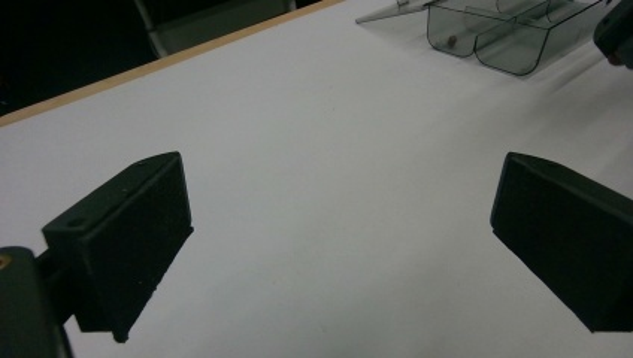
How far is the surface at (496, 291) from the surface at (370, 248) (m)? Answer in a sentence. The distance of the surface at (496, 291) from the surface at (370, 248) is about 0.067m.
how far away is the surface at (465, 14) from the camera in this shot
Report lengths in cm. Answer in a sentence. From where the picture was taken, the surface at (465, 14) is about 31.1cm away.
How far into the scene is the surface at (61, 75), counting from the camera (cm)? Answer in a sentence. From the lens, the surface at (61, 75) is about 91.6cm away.
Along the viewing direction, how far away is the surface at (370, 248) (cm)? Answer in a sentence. The surface at (370, 248) appears at a camera distance of 19.2cm.
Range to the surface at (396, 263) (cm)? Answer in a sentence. In camera coordinates, the surface at (396, 263) has a depth of 18.2cm.
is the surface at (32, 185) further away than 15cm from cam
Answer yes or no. Yes.
